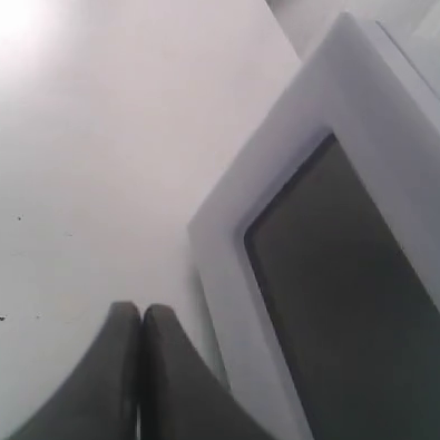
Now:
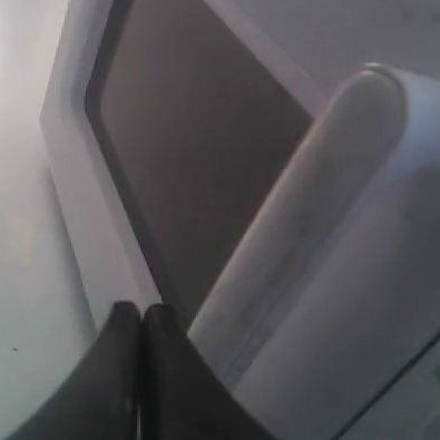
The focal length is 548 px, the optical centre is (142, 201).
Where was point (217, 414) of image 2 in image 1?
on the gripper
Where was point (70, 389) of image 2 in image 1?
on the gripper
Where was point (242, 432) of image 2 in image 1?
on the gripper
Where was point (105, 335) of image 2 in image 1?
on the gripper
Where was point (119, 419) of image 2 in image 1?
on the gripper
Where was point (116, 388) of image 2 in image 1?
on the gripper
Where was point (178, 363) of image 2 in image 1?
on the gripper
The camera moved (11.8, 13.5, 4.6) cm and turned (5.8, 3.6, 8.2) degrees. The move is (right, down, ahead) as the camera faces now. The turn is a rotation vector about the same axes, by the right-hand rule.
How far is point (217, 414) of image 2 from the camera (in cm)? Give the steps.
Same point in image 1: it moves with the camera, so can't triangulate
Depth by eye ≈ 7.6 cm
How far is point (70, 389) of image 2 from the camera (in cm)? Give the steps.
Same point in image 1: it moves with the camera, so can't triangulate
Depth by eye ≈ 8.2 cm
